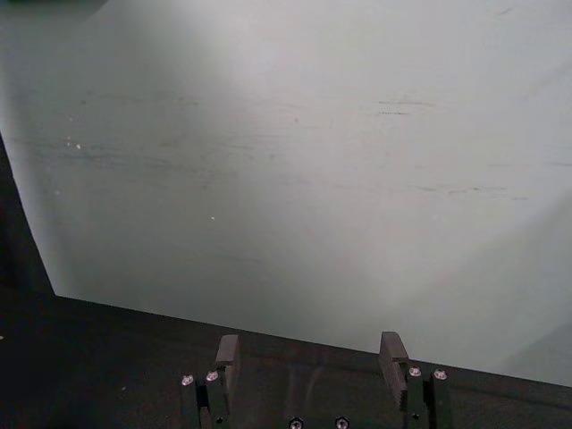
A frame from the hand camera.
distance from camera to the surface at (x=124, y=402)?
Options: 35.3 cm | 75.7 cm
35.3 cm
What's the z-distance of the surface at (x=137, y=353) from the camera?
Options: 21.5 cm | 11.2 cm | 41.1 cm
41.1 cm
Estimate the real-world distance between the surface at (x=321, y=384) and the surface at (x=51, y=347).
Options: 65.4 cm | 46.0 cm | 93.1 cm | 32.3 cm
32.3 cm
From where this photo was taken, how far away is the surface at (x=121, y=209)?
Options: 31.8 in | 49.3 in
31.8 in
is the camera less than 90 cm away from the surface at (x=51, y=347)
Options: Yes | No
Yes
